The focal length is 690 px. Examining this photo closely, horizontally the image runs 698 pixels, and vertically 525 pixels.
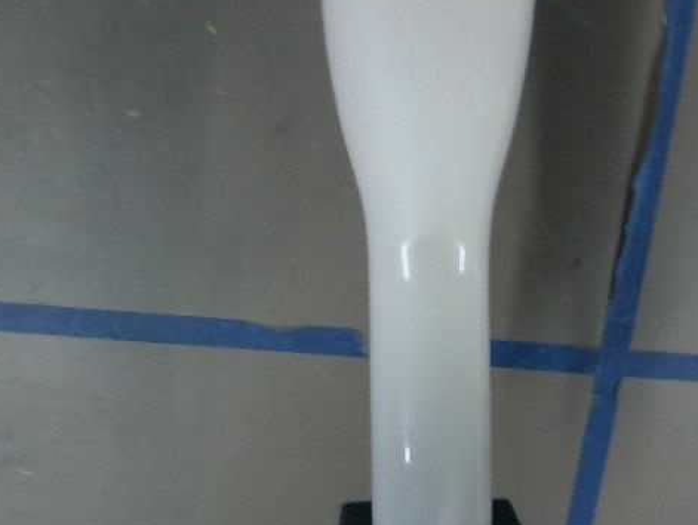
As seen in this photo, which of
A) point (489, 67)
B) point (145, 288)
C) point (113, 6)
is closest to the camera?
point (489, 67)

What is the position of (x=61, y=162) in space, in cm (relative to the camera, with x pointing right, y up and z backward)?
(-8.6, 3.0, -21.0)

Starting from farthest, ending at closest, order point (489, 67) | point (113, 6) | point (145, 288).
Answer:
point (145, 288)
point (113, 6)
point (489, 67)

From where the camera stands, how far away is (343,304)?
22.1 cm

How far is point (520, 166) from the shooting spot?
20.7 centimetres

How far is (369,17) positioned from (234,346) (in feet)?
0.426

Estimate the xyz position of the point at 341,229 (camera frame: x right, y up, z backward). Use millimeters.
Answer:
(-2, 10, -214)

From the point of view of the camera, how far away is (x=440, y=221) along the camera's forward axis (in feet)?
0.408

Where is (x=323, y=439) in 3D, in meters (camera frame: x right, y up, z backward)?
(-0.009, -0.061, -0.234)

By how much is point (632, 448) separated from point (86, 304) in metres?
0.189

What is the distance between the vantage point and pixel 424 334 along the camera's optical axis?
0.413ft

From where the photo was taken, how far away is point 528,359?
0.225m

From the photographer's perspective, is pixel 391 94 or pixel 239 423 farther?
pixel 239 423

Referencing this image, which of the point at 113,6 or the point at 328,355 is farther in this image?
the point at 328,355

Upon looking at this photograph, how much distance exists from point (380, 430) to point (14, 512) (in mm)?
175

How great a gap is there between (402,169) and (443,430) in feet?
0.160

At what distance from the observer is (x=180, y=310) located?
0.222 m

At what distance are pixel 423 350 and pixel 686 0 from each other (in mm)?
137

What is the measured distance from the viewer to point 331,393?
0.229m

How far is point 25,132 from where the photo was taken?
0.207 meters

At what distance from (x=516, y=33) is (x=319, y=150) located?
0.092 metres

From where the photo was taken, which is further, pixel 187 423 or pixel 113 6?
pixel 187 423

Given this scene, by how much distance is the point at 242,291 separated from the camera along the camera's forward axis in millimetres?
220
